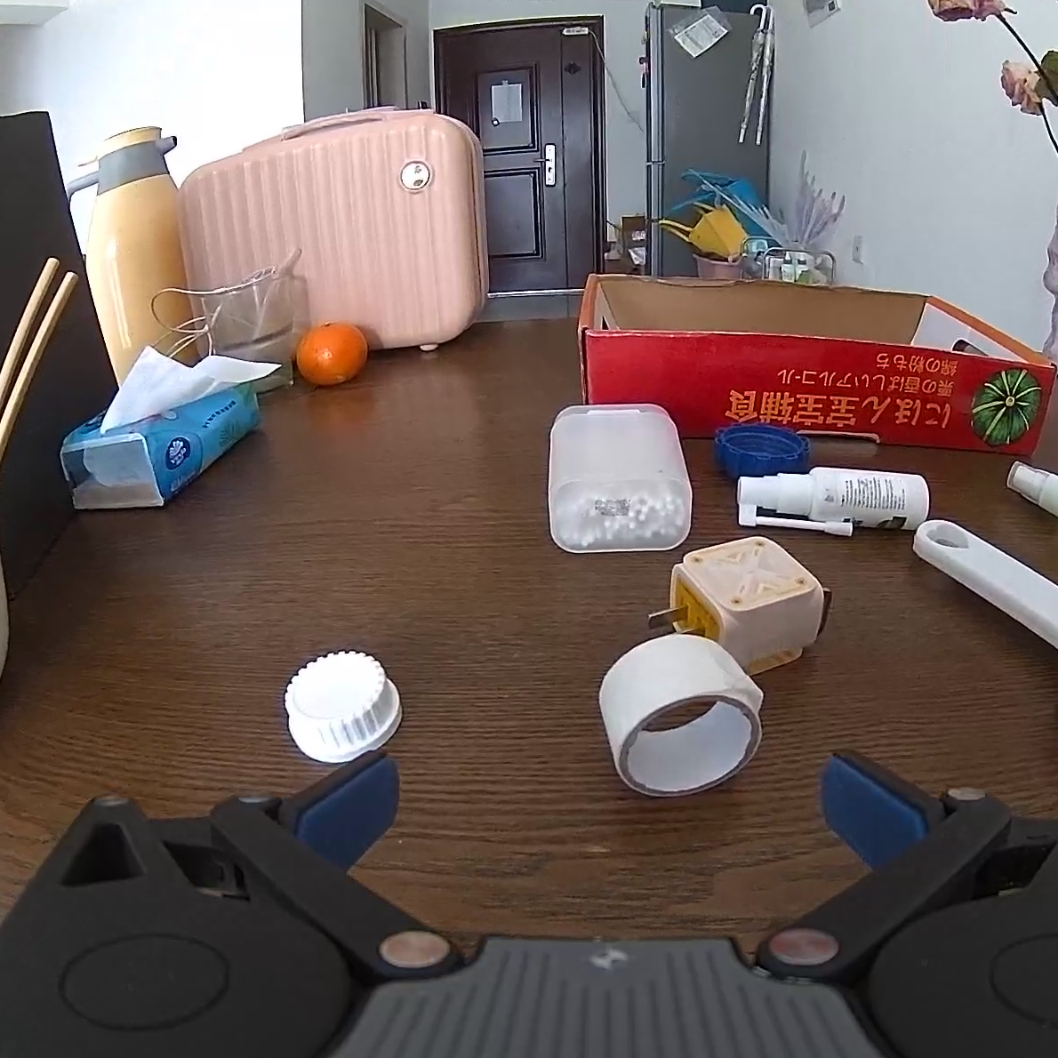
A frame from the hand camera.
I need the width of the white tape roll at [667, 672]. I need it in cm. Approximately 4.5 centimetres.
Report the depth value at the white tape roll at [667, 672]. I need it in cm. Maybe 18.0 centimetres.
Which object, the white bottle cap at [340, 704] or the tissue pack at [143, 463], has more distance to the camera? The tissue pack is deeper.
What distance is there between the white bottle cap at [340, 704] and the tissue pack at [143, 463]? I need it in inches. That's roughly 11.0 inches.
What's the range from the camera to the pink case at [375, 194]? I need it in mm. 499 millimetres.
